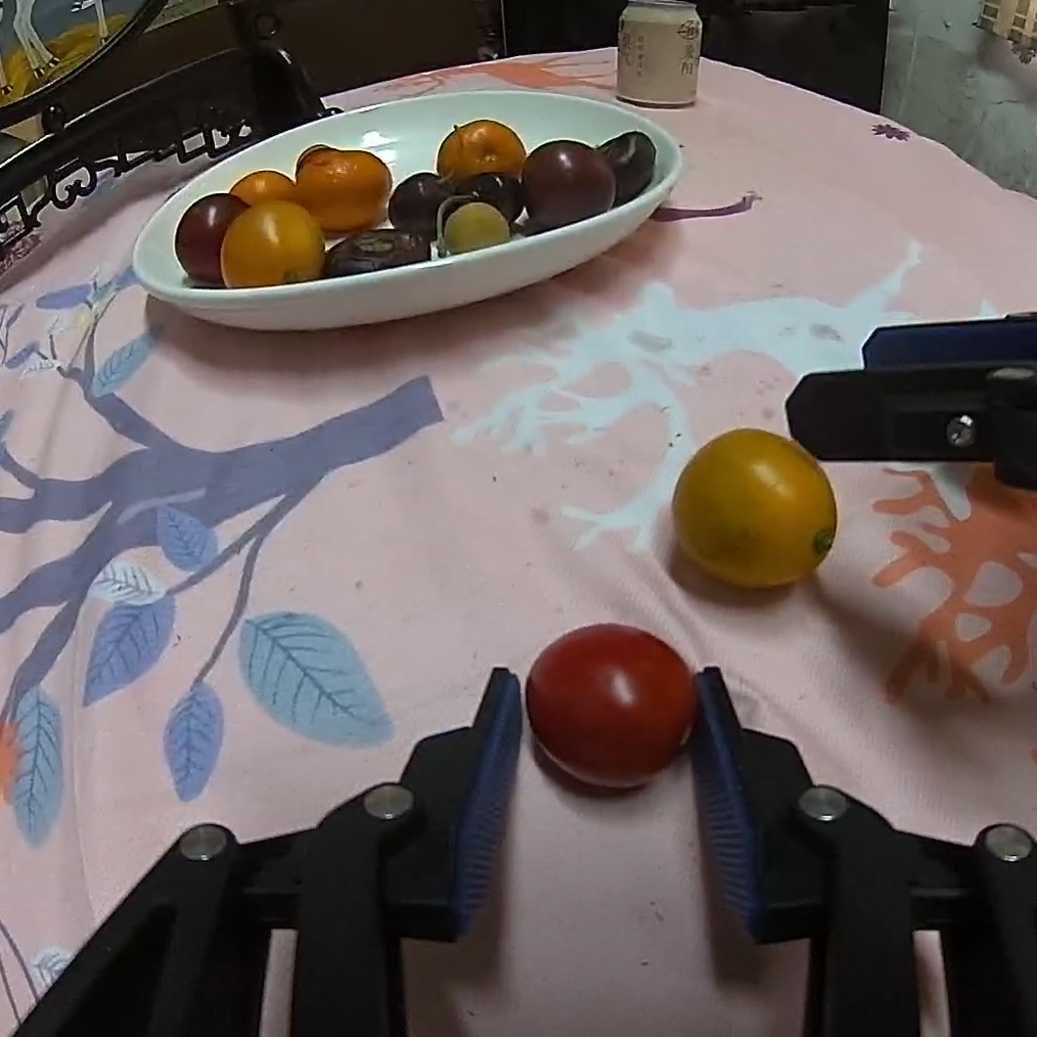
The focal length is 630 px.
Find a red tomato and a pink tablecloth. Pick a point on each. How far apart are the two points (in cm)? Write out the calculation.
Red tomato: at (611, 705), depth ≈ 10.4 cm
Pink tablecloth: at (501, 449), depth ≈ 17.3 cm
Offset in the image plane ≈ 5.9 cm
Depth offset = 17.3 − 10.4 = 6.9 cm
Total distance = √(offset in the image plane² + depth offset²) = √(5.9² + 6.9²) = 9.1 cm
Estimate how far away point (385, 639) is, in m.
0.136
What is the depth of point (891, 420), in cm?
10.8
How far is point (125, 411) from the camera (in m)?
0.181
